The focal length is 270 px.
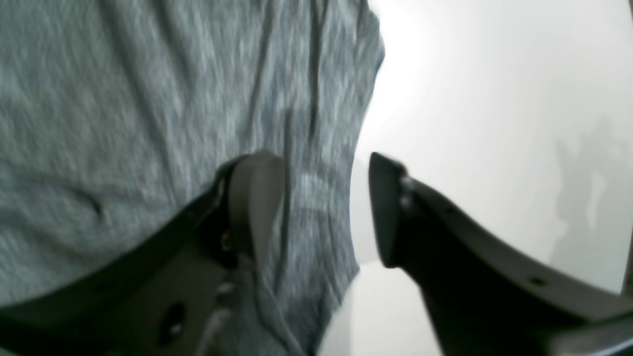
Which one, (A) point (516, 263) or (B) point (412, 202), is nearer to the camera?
(A) point (516, 263)

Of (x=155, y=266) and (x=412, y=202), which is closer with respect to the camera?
(x=155, y=266)

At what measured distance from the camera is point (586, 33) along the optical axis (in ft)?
0.924

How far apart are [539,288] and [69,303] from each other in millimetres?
84

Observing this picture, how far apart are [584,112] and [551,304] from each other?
1.152ft

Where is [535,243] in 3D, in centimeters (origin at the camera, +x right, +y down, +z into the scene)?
(21.3, 6.4, 26.3)

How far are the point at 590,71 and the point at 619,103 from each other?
68mm

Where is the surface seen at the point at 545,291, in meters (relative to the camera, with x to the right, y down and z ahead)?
(0.041, 0.020, 0.048)

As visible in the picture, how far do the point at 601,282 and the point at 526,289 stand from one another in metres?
0.396

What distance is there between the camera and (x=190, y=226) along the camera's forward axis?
0.241 feet

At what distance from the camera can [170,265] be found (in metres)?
0.062

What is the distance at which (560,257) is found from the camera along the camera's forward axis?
0.909 feet

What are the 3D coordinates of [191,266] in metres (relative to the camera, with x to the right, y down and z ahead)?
(-0.033, 0.023, 0.070)

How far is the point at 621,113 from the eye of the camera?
31.0 cm

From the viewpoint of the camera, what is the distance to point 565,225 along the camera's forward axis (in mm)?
278

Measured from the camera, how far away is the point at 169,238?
0.069m

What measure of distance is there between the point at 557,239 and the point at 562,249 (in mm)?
14

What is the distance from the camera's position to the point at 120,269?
0.190 ft

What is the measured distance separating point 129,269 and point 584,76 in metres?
0.412

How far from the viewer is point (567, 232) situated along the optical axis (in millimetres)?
280
